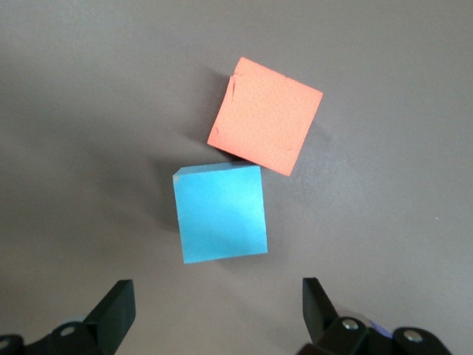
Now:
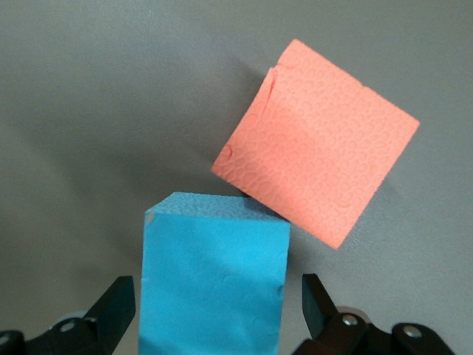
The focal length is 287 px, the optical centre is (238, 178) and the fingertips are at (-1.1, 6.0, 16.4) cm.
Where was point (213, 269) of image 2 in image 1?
[219, 202]
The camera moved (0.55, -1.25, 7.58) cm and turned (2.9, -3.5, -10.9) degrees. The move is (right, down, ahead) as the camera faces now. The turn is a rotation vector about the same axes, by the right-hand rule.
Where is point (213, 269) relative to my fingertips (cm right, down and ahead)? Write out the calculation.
Same point in image 1: (219, 202)
Lens distortion: small
Without the rotation = (219, 202) rotated by (-2.9, 3.5, 10.9) degrees = (231, 214)
Disparity in y = 214 - 269 = -55 px
Pixels from centre = 214 - 178 = 36 px
Depth = (focal length · move down - pixels from centre · move ahead) / disparity = (287 · (-1.25) - 36 · 7.58) / (-55) = (-358.75 - 272.88) / (-55) = -631.63 / (-55) = 11.5 cm
Right of the camera = (x - centre x) · depth / focal length = (213 - 238) · 11.5 / 287 = -1.0 cm
Down from the camera = (y - centre y) · depth / focal length = (269 - 178) · 11.5 / 287 = 3.6 cm
Offset = (right, down, depth) - fingertips = (-1.0, 3.6, 11.5) - (-1.1, 6.0, 16.4) = (0.1, -2.4, -4.9) cm
Between the fingers? no
